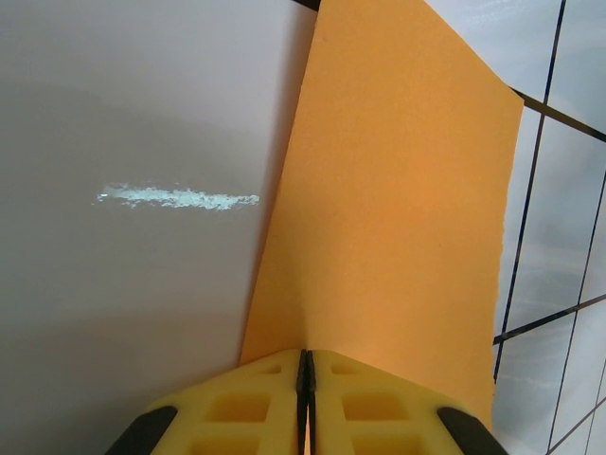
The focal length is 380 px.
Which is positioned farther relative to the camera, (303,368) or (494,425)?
(494,425)

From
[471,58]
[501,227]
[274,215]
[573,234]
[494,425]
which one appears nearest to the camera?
[274,215]

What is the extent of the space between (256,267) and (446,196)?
7.2cm

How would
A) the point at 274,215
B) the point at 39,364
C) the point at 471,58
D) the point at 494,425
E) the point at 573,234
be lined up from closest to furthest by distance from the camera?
the point at 39,364, the point at 274,215, the point at 471,58, the point at 494,425, the point at 573,234

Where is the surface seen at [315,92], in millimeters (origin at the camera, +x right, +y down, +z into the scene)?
(3, -31, 84)

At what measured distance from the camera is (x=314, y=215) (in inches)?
3.55

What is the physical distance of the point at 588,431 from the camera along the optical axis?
0.300 meters

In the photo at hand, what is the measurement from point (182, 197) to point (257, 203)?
1.6cm

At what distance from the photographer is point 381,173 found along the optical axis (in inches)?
4.02

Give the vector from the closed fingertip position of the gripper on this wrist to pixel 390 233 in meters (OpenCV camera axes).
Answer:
(0.024, -0.033, 0.015)

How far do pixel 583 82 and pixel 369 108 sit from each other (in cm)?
14.4

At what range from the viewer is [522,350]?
0.185 metres

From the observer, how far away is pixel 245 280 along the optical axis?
3.21 inches

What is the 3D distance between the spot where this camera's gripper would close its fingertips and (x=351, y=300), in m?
0.021

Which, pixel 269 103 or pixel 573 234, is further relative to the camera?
pixel 573 234

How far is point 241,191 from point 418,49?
0.065 meters

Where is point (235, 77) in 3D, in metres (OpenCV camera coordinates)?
(-0.013, -0.029, 0.072)

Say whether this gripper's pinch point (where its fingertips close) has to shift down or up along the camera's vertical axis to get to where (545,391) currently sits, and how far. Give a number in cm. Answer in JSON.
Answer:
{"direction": "down", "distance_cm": 6.2}

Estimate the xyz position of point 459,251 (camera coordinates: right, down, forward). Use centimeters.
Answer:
(5.6, 0.8, 13.3)

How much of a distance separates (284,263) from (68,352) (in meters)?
0.045

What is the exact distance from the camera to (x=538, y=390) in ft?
0.691

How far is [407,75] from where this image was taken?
0.333ft

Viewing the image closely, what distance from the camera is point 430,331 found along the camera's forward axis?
0.425 feet

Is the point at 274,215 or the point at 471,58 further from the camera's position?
the point at 471,58

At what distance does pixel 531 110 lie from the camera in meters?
0.147

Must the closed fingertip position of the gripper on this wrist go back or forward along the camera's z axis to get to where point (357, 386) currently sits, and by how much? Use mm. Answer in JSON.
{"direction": "back", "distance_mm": 22}

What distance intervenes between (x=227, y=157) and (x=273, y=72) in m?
0.020
